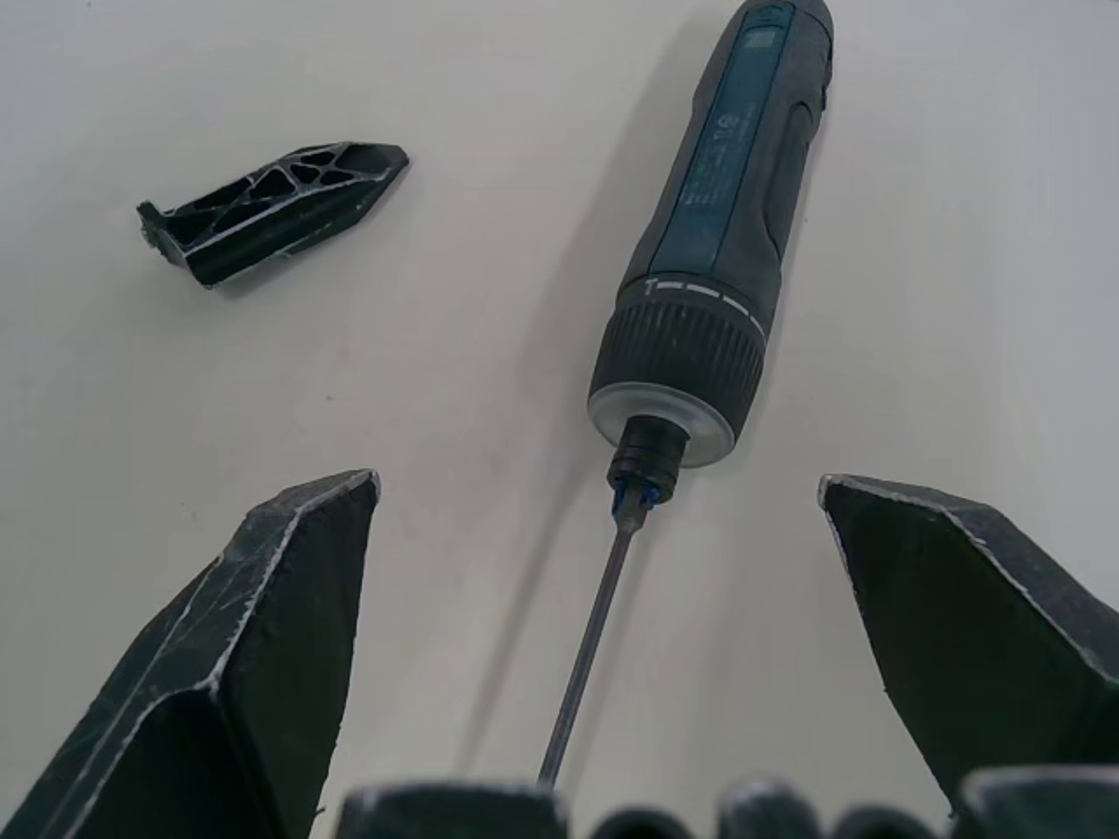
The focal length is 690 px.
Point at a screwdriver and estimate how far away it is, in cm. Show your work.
Position in the image: (682, 353)
Opposite edges: (596, 363), (745, 413)
Span in pixels = sqrt((745 - 596)^2 + (413 - 363)^2) = 157 px
Actual span: about 3.2 cm
Depth = focal length * actual span / span in pixels = 690 * 3.2 / 157 = 14.1 cm
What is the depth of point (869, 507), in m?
0.090
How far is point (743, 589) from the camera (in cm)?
14.6
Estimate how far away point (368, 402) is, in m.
0.165
